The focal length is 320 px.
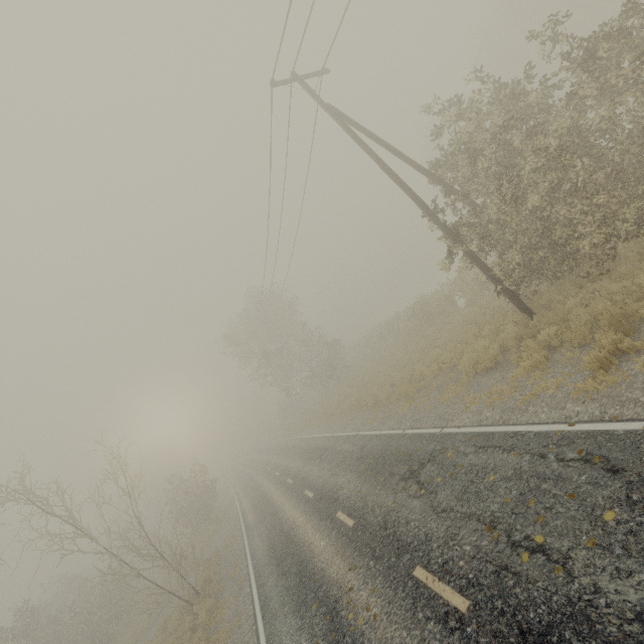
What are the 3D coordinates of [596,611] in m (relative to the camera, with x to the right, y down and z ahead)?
(3.11, 3.28, 3.65)

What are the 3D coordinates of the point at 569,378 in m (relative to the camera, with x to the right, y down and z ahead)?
(5.69, 1.31, 7.42)

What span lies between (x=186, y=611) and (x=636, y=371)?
801 inches

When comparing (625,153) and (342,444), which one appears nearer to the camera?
(625,153)

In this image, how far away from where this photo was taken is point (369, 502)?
9.61m

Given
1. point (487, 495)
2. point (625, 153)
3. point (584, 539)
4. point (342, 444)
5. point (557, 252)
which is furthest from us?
point (342, 444)

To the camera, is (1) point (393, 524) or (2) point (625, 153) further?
(2) point (625, 153)

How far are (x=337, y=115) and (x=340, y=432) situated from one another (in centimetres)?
1622

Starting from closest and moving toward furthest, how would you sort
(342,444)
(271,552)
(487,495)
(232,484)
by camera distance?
(487,495), (271,552), (342,444), (232,484)

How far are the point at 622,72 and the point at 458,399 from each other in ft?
30.6

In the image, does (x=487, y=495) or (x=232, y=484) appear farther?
(x=232, y=484)

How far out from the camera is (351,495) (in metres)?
11.0

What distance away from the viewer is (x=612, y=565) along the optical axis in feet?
12.7

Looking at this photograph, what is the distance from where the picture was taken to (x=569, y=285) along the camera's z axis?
1091 centimetres

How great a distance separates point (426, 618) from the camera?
5238 millimetres

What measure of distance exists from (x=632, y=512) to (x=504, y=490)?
2102 mm

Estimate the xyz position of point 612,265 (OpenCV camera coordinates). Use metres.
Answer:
(8.14, -1.59, 9.03)

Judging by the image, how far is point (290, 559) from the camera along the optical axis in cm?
1094

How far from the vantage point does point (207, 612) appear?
44.5 ft

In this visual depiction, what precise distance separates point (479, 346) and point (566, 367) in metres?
4.44

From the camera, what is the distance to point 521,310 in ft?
35.4

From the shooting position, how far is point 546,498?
524 centimetres

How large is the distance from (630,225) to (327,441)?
16.9m
